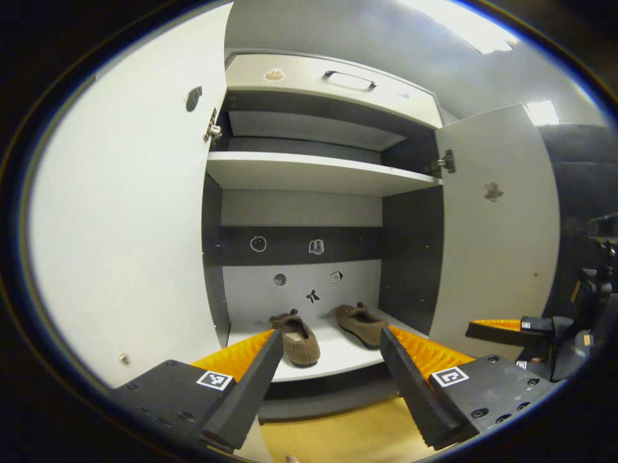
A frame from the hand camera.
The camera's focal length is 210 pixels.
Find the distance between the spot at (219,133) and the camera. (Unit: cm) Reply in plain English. That's 27.2 centimeters.
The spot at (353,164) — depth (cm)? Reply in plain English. Maybe 34.7 centimeters.
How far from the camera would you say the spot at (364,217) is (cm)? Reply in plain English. 61.1 centimeters or so.
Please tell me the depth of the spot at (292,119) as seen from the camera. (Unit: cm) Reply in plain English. 43.7 centimeters from the camera.
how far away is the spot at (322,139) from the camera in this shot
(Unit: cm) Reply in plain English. Roughly 56.5 centimeters from the viewpoint.
